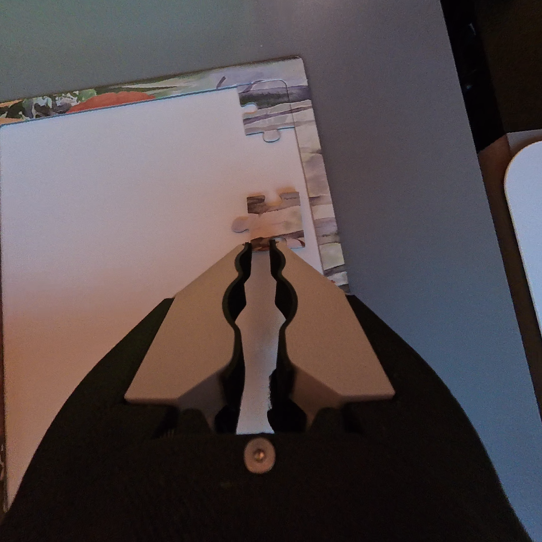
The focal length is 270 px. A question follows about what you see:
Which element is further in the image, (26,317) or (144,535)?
(26,317)

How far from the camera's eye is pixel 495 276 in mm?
159

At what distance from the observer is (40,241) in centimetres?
15.9

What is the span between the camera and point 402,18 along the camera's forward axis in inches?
7.06

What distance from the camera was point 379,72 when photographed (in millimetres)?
174

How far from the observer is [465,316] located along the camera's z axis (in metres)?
0.156

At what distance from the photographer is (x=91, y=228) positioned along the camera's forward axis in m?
0.160

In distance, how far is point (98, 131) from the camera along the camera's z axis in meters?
0.168

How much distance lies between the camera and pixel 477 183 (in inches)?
6.51

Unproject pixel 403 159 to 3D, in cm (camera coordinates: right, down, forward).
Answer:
(8.2, -6.9, 16.7)

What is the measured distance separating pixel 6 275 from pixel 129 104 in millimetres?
129

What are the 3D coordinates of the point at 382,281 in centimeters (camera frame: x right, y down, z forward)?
(6.5, 0.6, 15.8)

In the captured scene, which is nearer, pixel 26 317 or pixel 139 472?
pixel 139 472

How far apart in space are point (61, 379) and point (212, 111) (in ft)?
0.601

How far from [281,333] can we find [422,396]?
0.038 meters

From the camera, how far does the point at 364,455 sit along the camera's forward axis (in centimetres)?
5.1

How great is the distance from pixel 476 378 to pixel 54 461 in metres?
0.186

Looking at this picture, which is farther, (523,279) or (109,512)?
(523,279)

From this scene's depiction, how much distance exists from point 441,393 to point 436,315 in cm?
10.5

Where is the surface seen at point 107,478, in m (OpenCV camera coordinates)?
(-0.029, 0.036, 0.047)

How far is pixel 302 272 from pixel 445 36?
19.7 centimetres
